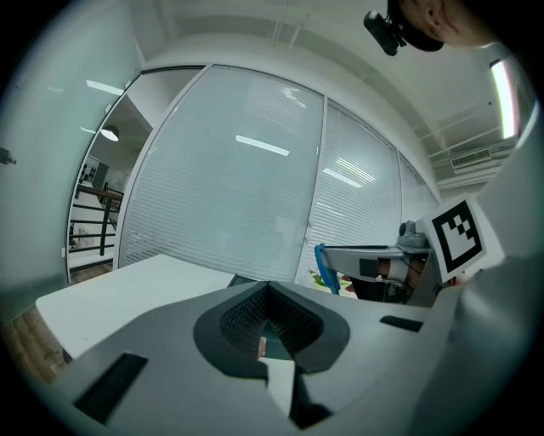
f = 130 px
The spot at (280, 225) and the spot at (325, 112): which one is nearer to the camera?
spot at (280, 225)
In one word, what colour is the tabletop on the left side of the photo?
White
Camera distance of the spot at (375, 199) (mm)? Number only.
958
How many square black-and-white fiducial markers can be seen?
There is one square fiducial marker.
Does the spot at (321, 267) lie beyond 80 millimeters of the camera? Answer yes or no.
yes
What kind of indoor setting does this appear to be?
An office or lab room
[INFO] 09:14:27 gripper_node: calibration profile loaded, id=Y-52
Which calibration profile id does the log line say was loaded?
The calibration profile id is Y-52.
